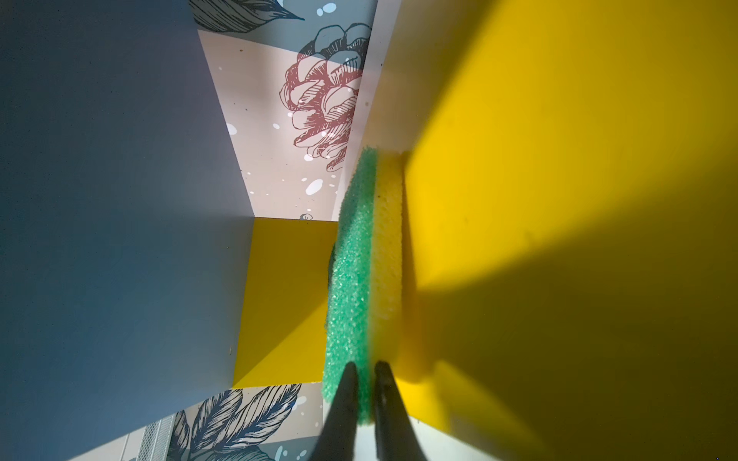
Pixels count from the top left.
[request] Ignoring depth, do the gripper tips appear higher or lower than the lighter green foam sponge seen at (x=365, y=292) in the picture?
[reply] lower
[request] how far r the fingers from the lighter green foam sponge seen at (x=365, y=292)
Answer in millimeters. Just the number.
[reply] 29
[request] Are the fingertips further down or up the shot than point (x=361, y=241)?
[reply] down
